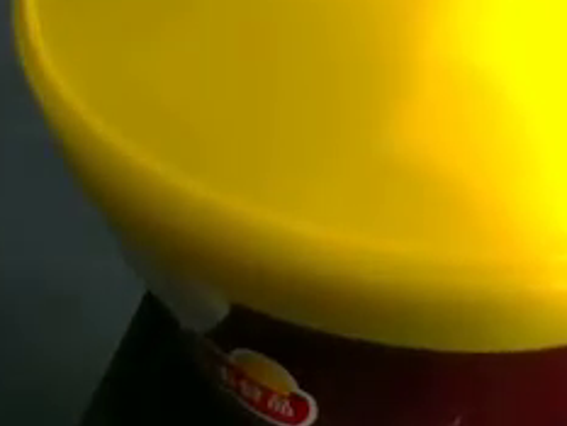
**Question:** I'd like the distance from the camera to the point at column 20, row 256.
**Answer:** 288 millimeters

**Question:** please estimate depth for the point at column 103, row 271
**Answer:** 285 millimeters

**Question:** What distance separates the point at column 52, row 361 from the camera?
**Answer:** 265 millimeters

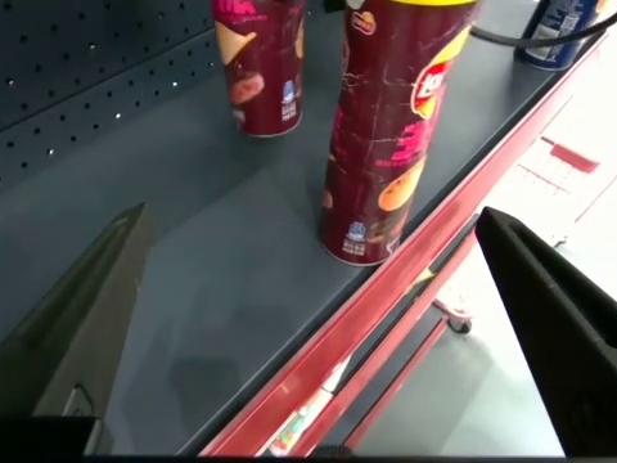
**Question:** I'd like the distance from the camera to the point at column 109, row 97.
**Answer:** 401 millimeters

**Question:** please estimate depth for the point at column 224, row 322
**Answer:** 296 millimeters

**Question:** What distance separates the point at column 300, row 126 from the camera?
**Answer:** 433 millimeters

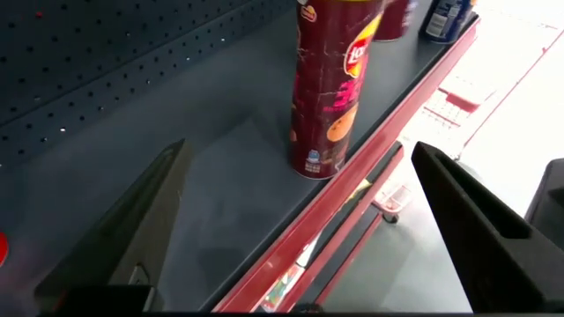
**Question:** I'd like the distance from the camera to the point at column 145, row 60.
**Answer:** 401 millimeters

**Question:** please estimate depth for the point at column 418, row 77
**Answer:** 442 millimeters

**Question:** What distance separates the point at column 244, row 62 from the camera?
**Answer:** 466 millimeters

